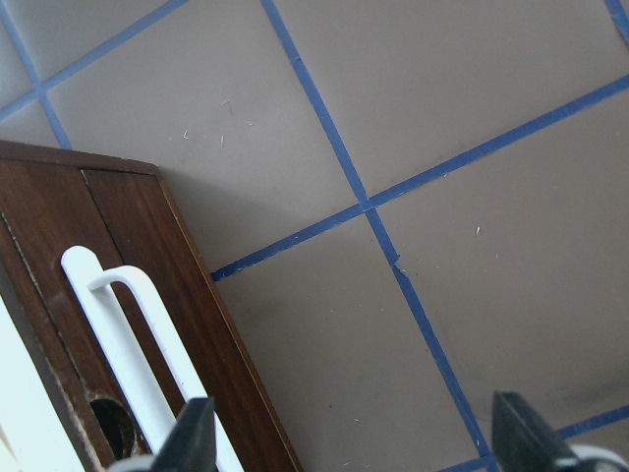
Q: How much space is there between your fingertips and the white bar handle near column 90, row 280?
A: About 17.3 centimetres.
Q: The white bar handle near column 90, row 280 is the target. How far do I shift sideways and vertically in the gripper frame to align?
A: Left 14.0 centimetres, up 2.3 centimetres.
